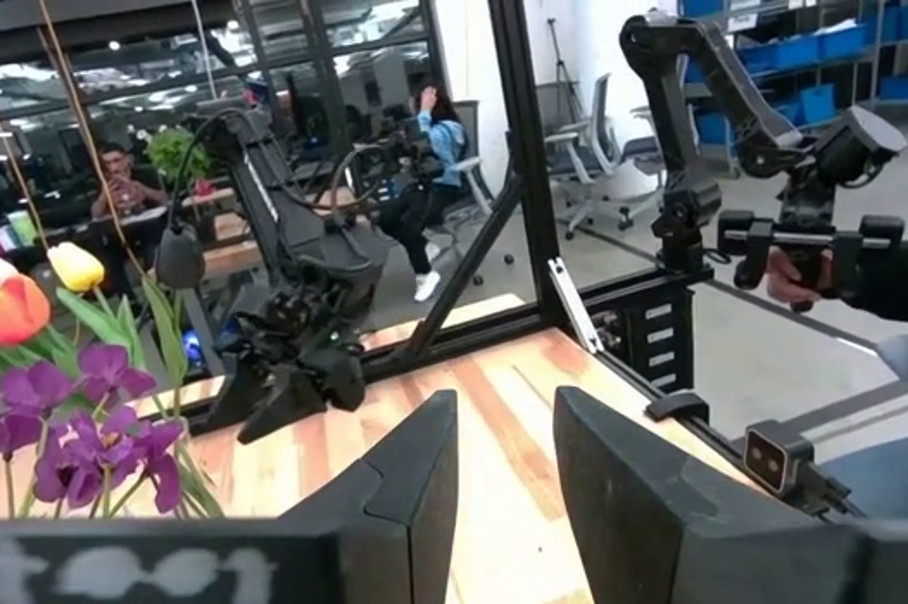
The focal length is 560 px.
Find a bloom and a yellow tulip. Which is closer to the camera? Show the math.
Bloom: at (4, 308), depth ≈ 36.2 cm
Yellow tulip: at (81, 273), depth ≈ 52.2 cm
Comparison: 36.2 < 52.2
Closer to the camera: bloom
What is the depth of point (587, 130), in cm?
413.0
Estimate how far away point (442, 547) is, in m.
0.081
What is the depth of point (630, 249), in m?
3.589
